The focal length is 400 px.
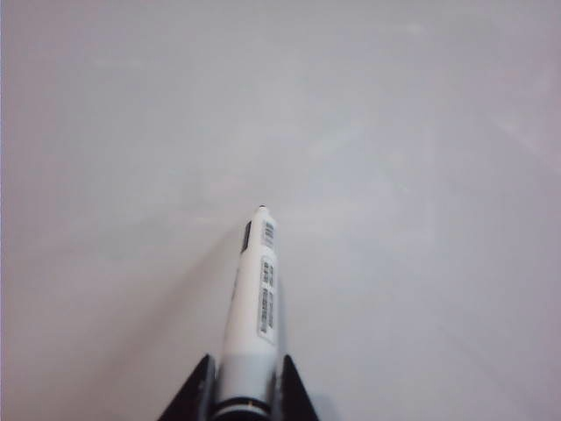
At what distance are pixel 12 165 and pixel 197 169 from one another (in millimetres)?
158

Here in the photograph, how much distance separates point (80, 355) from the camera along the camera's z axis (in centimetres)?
34.3

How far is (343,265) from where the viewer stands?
28.3cm

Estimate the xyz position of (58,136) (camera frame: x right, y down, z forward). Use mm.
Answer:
(-168, -54, 297)

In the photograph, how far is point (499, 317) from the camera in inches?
10.50

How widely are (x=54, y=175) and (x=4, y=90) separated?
0.230ft

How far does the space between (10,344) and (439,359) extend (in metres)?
0.381

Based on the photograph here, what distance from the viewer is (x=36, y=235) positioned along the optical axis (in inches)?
13.18

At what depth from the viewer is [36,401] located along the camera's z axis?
0.378m

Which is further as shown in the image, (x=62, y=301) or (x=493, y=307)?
(x=62, y=301)

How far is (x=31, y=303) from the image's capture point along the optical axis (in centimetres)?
35.4

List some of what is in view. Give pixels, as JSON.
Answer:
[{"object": "marker pen", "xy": [255, 307]}]

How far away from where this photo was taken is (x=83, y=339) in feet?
1.107

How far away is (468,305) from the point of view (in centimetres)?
27.2

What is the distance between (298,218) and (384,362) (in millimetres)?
126

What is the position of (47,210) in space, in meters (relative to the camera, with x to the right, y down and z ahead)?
(-0.192, 0.001, 0.323)
